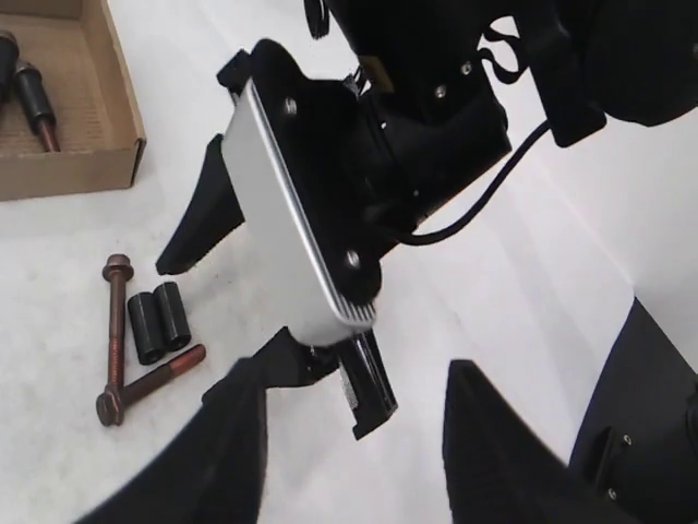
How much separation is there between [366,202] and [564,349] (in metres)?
0.342

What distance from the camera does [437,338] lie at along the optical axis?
0.399 meters

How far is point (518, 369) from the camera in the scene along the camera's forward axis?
0.418 m

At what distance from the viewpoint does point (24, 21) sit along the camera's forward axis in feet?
1.204

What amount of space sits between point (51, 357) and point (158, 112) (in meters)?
0.188

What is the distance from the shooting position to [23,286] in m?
0.293

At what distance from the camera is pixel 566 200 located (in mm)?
583

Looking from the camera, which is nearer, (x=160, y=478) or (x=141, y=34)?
(x=160, y=478)

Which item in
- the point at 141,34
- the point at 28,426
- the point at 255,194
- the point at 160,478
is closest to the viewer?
the point at 160,478

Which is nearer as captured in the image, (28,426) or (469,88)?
(469,88)

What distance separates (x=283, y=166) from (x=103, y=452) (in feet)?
0.653

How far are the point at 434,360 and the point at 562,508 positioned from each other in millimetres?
316

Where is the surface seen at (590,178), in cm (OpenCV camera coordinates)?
(24.9, -6.2, 56.1)

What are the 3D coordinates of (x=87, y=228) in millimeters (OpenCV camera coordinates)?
(-156, -6, 324)

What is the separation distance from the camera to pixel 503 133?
19.0 centimetres

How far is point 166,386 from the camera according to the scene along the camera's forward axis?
0.984ft

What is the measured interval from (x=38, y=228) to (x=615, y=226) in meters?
0.515

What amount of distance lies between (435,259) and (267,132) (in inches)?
11.72

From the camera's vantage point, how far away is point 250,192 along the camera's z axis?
175 mm

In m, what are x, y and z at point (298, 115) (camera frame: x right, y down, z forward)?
(-0.016, -0.039, 0.171)

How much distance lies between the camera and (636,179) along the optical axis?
52.7cm

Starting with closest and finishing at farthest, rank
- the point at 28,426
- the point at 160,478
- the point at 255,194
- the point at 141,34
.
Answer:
the point at 160,478
the point at 255,194
the point at 28,426
the point at 141,34

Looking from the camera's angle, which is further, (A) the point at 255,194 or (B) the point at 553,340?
(B) the point at 553,340
